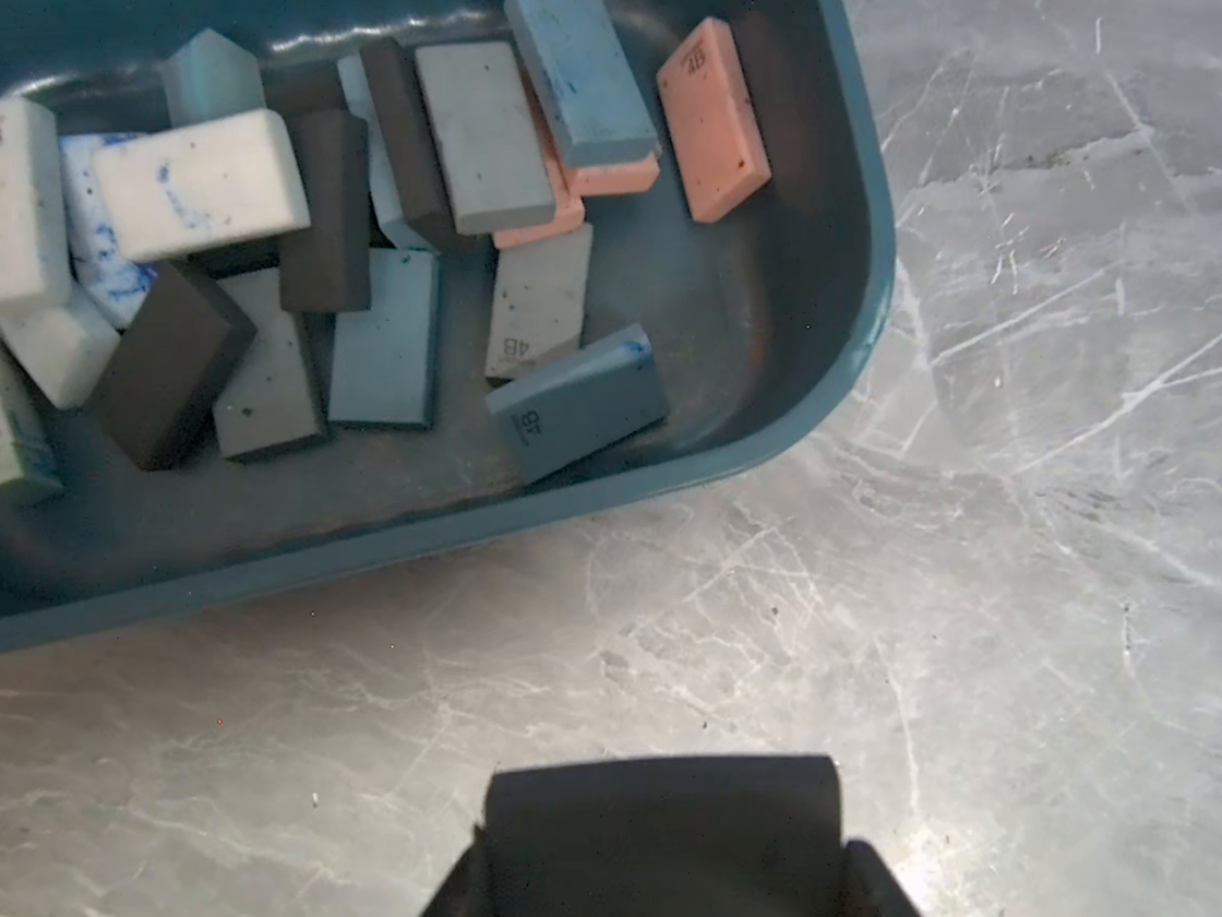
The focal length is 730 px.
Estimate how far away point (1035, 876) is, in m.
0.202
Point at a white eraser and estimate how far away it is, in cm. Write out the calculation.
Pixel: (205, 185)
Edges: (108, 210), (296, 165)
Size in pixels = sqrt((296 - 108)**2 + (210 - 165)**2) = 193 px
Actual size ~ 4.6 cm
Distance from the camera = focal length * actual size / size in pixels = 730 * 4.6 / 193 = 17.4 cm
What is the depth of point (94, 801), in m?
0.186
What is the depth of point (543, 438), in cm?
19.0
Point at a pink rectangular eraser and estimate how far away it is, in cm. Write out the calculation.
Pixel: (714, 130)
Edges: (689, 37), (735, 206)
Size in pixels = sqrt((735 - 689)**2 + (206 - 37)**2) = 175 px
Actual size ~ 4.7 cm
Distance from the camera = focal length * actual size / size in pixels = 730 * 4.7 / 175 = 19.6 cm
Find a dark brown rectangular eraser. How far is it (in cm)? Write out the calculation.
Pixel: (190, 334)
Edges: (124, 451), (216, 284)
Size in pixels = sqrt((216 - 124)**2 + (451 - 284)**2) = 191 px
Actual size ~ 4.7 cm
Distance from the camera = focal length * actual size / size in pixels = 730 * 4.7 / 191 = 18.0 cm
